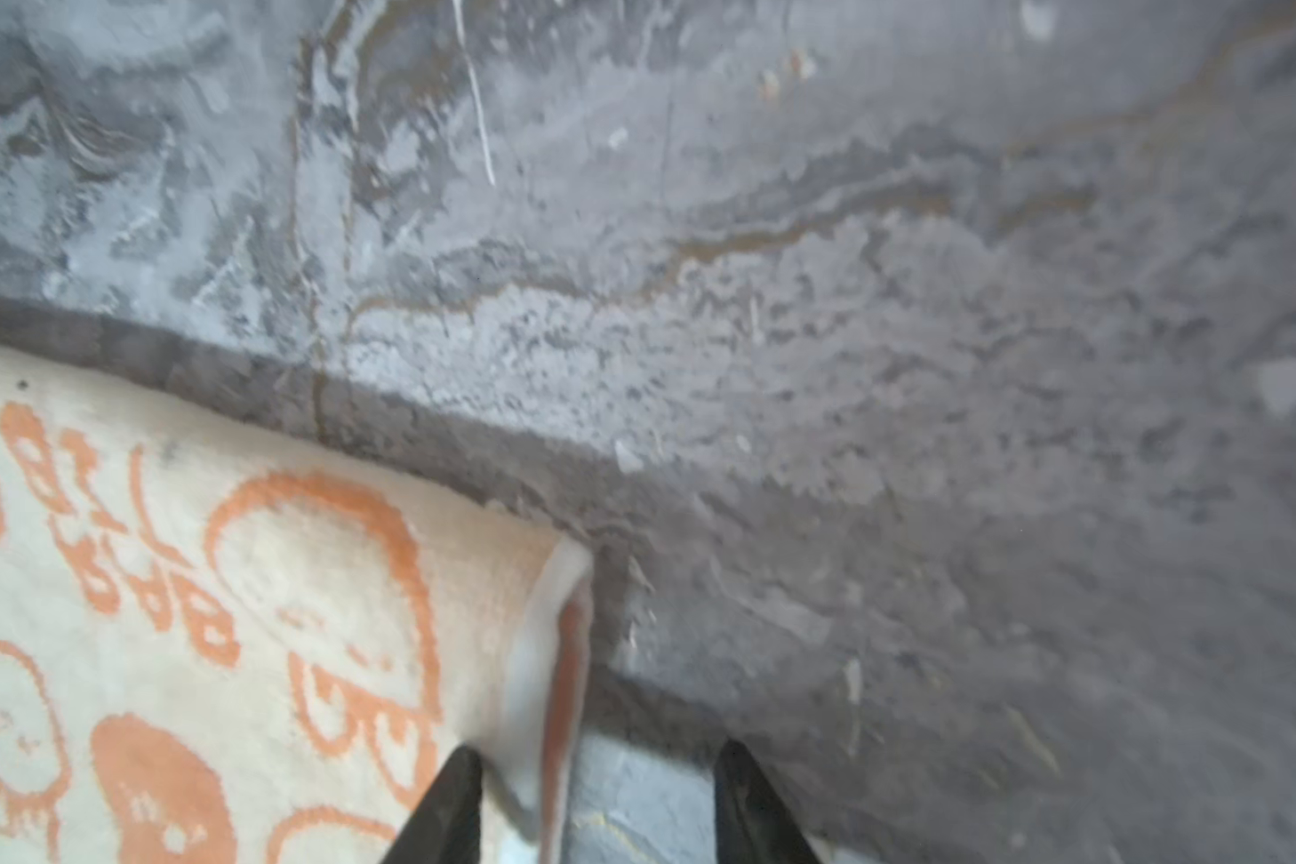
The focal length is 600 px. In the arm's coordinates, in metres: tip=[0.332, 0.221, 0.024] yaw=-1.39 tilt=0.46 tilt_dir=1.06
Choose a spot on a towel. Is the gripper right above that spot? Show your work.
Towel: pixel (172, 635)
Going straight down, the gripper lands at: (616, 737)
Offset right in the image ≈ -0.095 m
Offset up in the image ≈ 0.006 m
Image right, in the arm's axes = (cos(yaw), sin(yaw)) = (cos(-1.39), sin(-1.39)) = (0.180, -0.984)
Image up, in the arm's axes = (-sin(yaw), cos(yaw)) = (0.984, 0.180)
Move = offset right * image right + offset up * image up = -0.095 * (0.180, -0.984) + 0.006 * (0.984, 0.180) = (-0.011, 0.095) m
Goal = tip + move = (0.332, 0.221) + (-0.011, 0.095) = (0.321, 0.316) m
Length of the move = sqrt((-0.011)^2 + 0.095^2) = 0.096 m
Lined up (within 0.02 m)? 0.096 >= 0.02, so no
